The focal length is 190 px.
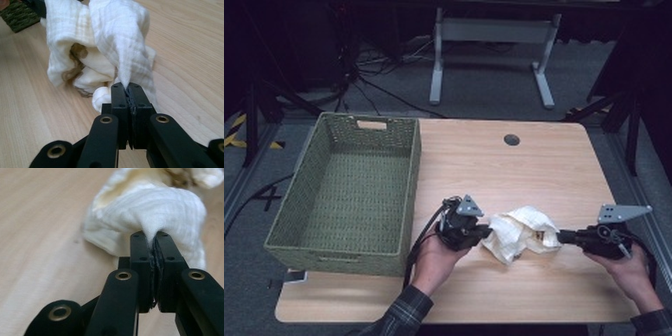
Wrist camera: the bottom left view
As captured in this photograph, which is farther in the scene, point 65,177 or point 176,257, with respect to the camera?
point 65,177

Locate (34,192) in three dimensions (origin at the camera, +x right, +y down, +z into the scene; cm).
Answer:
(-8.8, -6.8, 22.6)

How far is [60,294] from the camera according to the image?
0.551 feet

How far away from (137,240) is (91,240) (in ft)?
0.294

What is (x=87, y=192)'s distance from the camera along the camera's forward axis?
0.233 meters

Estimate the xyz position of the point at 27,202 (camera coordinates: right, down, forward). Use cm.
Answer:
(-9.3, -5.5, 21.8)

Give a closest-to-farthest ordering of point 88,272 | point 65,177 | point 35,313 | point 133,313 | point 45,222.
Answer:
point 133,313 < point 35,313 < point 88,272 < point 45,222 < point 65,177

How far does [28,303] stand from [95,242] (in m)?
0.077

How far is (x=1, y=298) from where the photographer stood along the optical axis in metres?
0.164

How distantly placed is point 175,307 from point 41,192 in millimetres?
204

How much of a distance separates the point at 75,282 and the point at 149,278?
10.7cm

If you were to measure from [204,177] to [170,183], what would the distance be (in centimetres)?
3.6

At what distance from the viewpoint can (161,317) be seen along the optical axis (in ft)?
0.533

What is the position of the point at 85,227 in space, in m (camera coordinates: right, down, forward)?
(-0.026, -0.025, 0.190)

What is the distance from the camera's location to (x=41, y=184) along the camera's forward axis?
0.234 m

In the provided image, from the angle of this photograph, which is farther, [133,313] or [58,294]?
[58,294]

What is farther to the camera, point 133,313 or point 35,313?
point 35,313

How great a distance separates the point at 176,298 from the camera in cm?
7.9

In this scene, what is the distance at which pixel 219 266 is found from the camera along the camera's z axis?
7.59 inches

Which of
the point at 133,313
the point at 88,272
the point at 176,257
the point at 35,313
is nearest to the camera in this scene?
the point at 133,313

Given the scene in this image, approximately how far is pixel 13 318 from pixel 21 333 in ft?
0.044

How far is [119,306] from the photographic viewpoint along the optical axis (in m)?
0.061

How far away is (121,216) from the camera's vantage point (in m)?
0.131
